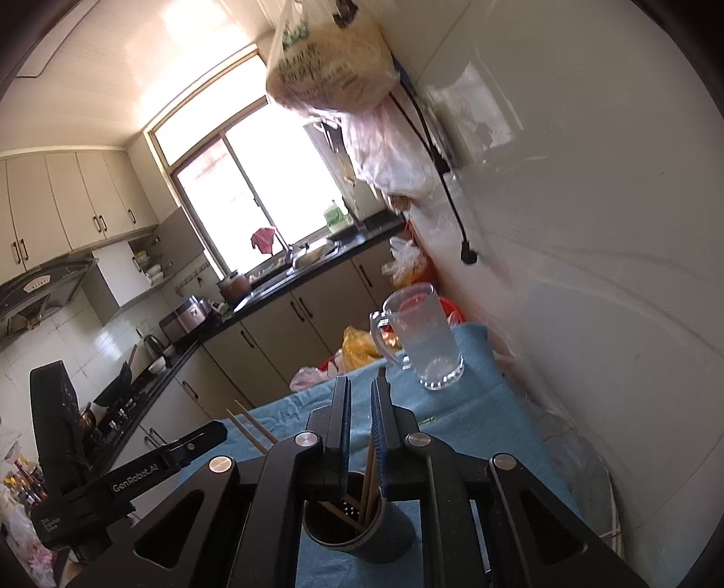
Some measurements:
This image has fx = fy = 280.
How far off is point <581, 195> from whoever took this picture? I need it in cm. approx. 17.5 cm
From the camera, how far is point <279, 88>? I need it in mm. approx. 349 mm
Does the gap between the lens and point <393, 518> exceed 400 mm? no
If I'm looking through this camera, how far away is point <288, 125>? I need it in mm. approx. 1621 mm
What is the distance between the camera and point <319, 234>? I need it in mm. approx. 1929 mm
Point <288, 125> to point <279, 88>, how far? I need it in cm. approx. 162.8 cm
